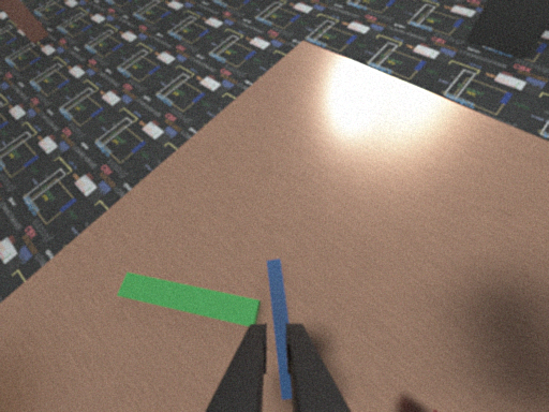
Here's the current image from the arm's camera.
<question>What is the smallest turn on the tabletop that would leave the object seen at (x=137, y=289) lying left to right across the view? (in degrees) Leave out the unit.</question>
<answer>12</answer>
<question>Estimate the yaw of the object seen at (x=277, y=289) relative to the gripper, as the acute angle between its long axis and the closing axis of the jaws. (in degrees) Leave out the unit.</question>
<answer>84</answer>
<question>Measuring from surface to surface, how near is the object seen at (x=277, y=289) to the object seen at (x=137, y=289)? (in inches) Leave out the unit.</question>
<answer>0.4</answer>
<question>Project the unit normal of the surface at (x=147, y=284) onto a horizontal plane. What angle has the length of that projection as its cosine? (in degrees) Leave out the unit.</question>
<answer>90</answer>
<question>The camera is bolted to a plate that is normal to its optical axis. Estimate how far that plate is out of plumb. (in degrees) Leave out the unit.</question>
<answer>63</answer>
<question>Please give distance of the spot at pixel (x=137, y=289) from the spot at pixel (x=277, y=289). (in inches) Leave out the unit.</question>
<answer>4.9</answer>
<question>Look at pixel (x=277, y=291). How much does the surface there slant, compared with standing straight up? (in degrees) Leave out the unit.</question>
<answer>89</answer>
